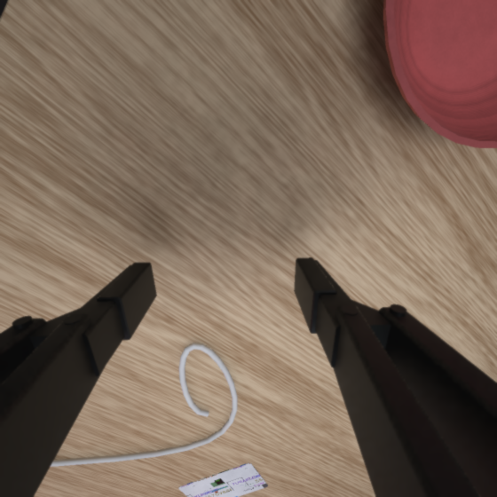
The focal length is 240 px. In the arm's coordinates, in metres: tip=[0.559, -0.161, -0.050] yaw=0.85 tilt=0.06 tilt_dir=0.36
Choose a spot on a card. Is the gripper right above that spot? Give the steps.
Card: pixel (226, 483)
Spot straight below the gripper: (225, 246)
Offset right in the image: about -0.015 m
Offset up in the image: about -0.280 m
Image right, in the arm's axes = (cos(yaw), sin(yaw)) = (cos(0.85), sin(0.85)) = (0.660, 0.751)
Image up, in the arm's axes = (-sin(yaw), cos(yaw)) = (-0.751, 0.660)
Move = offset right * image right + offset up * image up = -0.015 * (0.660, 0.751) + (-0.280) * (-0.751, 0.660) = (0.200, -0.196) m
New position = tip + move = (0.559, -0.161) + (0.200, -0.196) = (0.759, -0.357) m
Distance to move = sqrt(0.200^2 + (-0.196)^2) = 0.280 m
Lined up (within 0.02 m)? 0.280 >= 0.02, so no
